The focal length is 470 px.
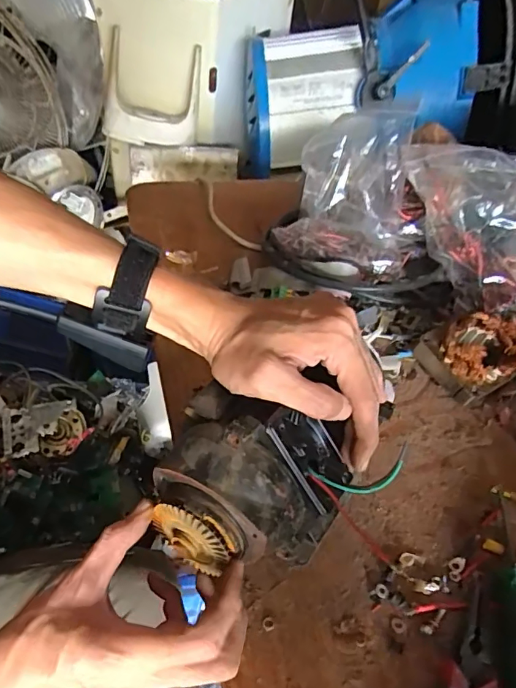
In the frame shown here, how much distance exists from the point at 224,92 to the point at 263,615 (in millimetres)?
1262

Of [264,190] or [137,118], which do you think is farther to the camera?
[137,118]

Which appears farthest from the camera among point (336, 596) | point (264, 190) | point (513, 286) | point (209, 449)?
point (264, 190)

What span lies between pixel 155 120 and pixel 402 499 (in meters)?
1.126

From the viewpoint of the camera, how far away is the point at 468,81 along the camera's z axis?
3.512ft

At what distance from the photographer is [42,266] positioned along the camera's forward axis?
0.956 feet

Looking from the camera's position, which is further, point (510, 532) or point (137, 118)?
point (137, 118)

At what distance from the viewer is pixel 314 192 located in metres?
0.737

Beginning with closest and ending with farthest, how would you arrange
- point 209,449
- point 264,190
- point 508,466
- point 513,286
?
point 209,449 → point 508,466 → point 513,286 → point 264,190

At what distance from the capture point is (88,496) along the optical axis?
0.629 metres

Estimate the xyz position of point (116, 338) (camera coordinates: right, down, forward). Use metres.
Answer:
(-0.107, 0.003, 0.348)

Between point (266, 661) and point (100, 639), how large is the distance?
0.116 metres

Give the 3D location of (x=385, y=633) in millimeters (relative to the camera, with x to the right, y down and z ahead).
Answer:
(86, 201, 292)

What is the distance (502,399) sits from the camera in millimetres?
510

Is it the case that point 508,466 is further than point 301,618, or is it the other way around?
point 508,466

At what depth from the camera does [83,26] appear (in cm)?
125.1

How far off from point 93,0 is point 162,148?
1.047 ft

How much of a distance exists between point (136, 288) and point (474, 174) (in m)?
0.547

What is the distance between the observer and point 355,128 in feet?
2.354

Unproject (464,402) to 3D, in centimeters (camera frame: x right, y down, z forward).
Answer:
(20.1, 7.1, 48.9)

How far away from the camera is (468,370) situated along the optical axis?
47.7 cm

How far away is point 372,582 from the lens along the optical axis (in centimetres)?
32.2

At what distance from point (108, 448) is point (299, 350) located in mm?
549
